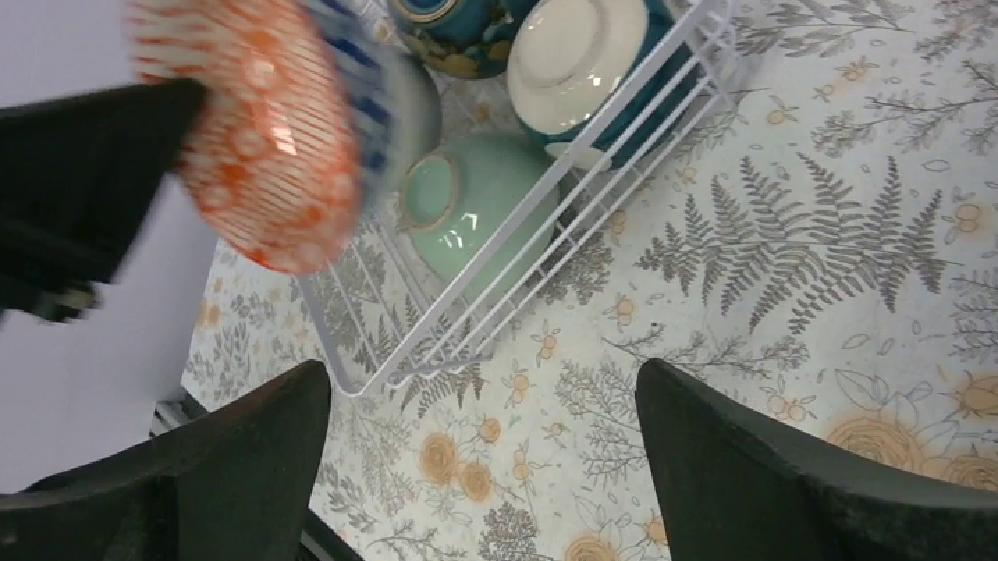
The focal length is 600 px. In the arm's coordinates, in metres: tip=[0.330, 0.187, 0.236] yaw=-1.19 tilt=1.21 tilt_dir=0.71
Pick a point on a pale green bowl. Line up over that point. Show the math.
Pale green bowl: pixel (473, 177)
Going straight down, the gripper lands at: (769, 396)
Gap right in the picture ~ -0.136 m
Gap up in the picture ~ 0.137 m
Picture right, in the arm's axes = (cos(yaw), sin(yaw)) = (cos(-1.19), sin(-1.19)) = (0.372, -0.928)
Picture up, in the arm's axes = (-sin(yaw), cos(yaw)) = (0.928, 0.372)
Move = gap right * picture right + gap up * picture up = -0.136 * (0.372, -0.928) + 0.137 * (0.928, 0.372) = (0.077, 0.177) m
Goal = tip + move = (0.330, 0.187) + (0.077, 0.177) = (0.407, 0.364) m
Length of the move = sqrt(0.077**2 + 0.177**2) = 0.193 m
Lined up to begin with (within 0.02 m)? 0.193 >= 0.02, so no
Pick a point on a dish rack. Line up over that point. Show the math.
Dish rack: pixel (363, 316)
Going straight down, the gripper lands at: (769, 396)
Gap right in the picture ~ -0.342 m
Gap up in the picture ~ 0.085 m
Picture right, in the arm's axes = (cos(yaw), sin(yaw)) = (cos(-1.19), sin(-1.19)) = (0.372, -0.928)
Picture up, in the arm's axes = (-sin(yaw), cos(yaw)) = (0.928, 0.372)
Move = gap right * picture right + gap up * picture up = -0.342 * (0.372, -0.928) + 0.085 * (0.928, 0.372) = (-0.048, 0.349) m
Goal = tip + move = (0.330, 0.187) + (-0.048, 0.349) = (0.282, 0.536) m
Length of the move = sqrt((-0.048)**2 + 0.349**2) = 0.352 m
Lined up to begin with (within 0.02 m)? 0.352 >= 0.02, so no
